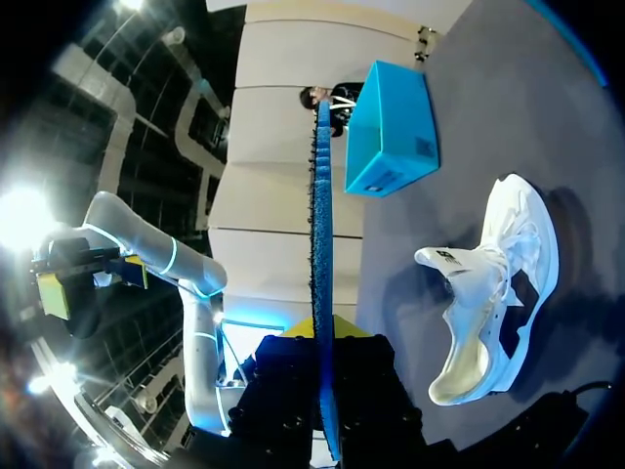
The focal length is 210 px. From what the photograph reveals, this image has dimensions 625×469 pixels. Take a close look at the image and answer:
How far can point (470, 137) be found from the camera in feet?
0.888

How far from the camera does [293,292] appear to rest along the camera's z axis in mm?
1931

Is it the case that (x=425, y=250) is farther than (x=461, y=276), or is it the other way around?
(x=425, y=250)

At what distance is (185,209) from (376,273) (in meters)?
4.905

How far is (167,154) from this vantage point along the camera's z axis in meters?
3.026

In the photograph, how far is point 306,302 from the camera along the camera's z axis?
1999 mm

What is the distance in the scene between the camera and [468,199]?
296 millimetres

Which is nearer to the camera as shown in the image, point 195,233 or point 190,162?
point 190,162

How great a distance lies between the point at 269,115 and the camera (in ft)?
5.385

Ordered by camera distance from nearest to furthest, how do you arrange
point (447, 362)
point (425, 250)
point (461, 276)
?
point (461, 276) → point (425, 250) → point (447, 362)

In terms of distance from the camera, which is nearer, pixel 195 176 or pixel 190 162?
pixel 190 162

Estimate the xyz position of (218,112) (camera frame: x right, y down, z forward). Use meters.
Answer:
(-2.758, -3.265, 3.998)

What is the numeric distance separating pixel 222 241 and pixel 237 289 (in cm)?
56.1

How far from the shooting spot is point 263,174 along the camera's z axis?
1.780m

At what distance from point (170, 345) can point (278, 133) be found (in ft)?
17.226

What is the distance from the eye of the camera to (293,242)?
1674 millimetres

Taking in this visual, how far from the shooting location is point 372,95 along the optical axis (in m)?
0.511

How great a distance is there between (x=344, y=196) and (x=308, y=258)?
0.617 meters

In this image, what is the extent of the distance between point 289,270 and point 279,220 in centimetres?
45.6

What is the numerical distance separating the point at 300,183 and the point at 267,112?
79.0 centimetres

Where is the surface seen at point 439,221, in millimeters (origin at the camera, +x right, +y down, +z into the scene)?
(239, -40, 385)

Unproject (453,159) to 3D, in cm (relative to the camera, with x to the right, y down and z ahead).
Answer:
(25.4, -16.1, 33.0)

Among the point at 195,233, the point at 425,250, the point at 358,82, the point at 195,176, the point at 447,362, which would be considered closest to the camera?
the point at 425,250
